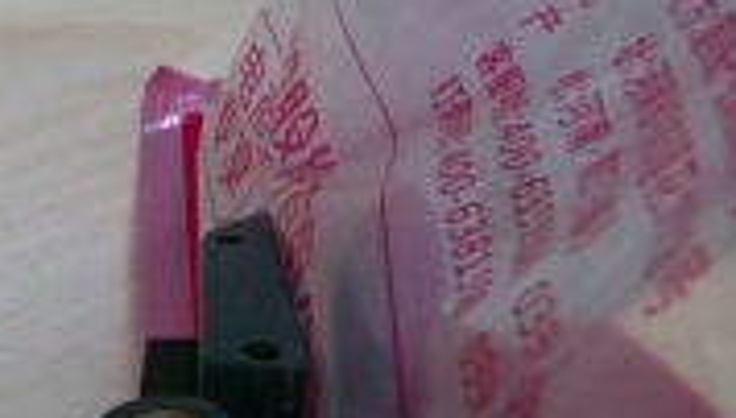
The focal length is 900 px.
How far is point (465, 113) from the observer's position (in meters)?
0.092

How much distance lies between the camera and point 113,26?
19.0 cm

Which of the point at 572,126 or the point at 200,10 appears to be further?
the point at 200,10

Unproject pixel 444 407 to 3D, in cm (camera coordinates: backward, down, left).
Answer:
(-7.8, 1.7, -0.6)

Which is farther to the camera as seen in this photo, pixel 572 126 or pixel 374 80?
pixel 374 80

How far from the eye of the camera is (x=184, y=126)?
170 millimetres

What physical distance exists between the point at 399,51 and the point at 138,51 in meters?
0.103

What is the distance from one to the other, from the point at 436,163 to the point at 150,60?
0.114 m

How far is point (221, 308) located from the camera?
93 millimetres

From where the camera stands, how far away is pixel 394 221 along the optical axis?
0.301 ft

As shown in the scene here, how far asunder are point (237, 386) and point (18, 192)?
3.61 inches

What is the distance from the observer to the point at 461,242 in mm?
85

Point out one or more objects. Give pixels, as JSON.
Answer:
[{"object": "translucent film", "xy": [692, 279]}]

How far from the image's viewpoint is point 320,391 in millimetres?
91

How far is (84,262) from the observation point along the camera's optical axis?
0.156 metres

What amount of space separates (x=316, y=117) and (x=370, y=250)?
2.5cm

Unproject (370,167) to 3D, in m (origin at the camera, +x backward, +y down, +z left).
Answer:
(-0.099, -0.004, 0.000)
